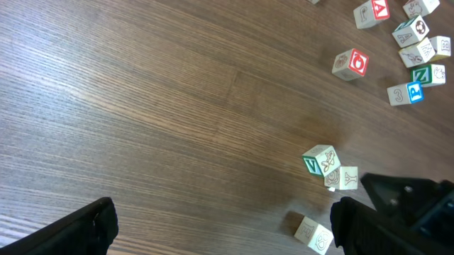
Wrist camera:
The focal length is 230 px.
What's the camera's distance to the green-faced cube at (320, 159)?
(A) 20 in
(B) 11 in
(C) 6 in
Answer:
B
Is the green-faced cube at (320, 159) on the left or right of the gripper as seen in the photo?
(A) left
(B) right
Answer:
B
